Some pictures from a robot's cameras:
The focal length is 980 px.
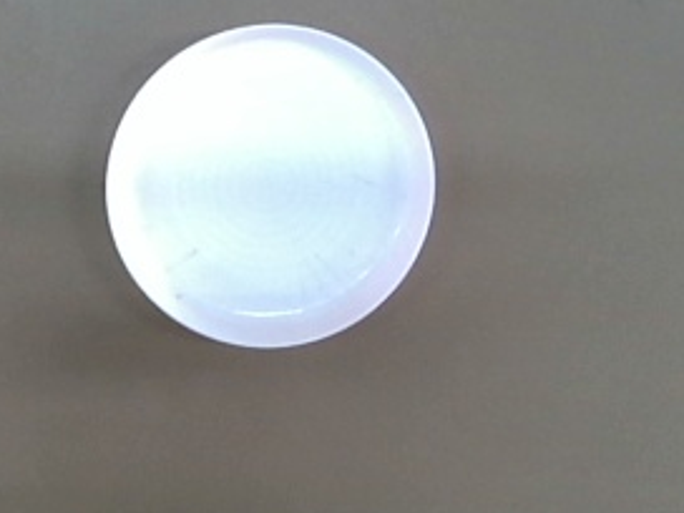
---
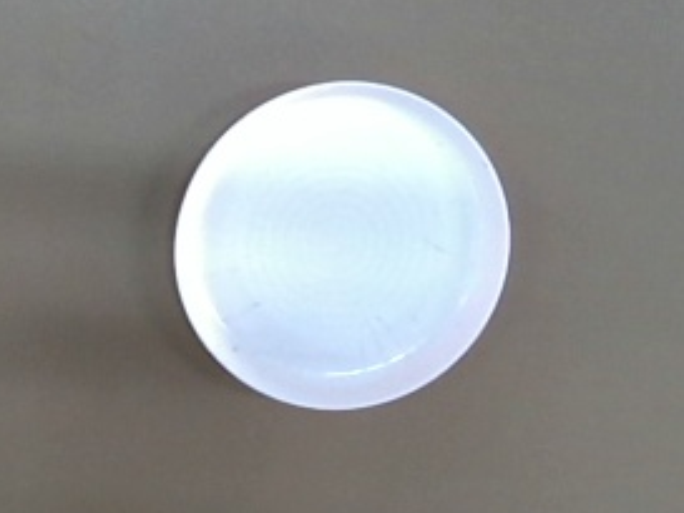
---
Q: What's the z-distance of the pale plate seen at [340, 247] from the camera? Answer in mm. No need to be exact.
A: 555mm
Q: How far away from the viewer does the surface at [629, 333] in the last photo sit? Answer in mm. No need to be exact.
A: 604mm
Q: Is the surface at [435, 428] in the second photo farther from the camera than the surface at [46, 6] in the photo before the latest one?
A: Yes
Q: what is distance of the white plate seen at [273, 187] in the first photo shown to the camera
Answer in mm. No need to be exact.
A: 562mm
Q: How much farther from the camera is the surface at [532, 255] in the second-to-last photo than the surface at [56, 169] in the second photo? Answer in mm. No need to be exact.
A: 85mm
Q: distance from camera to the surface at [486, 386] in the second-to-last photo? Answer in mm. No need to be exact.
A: 618mm
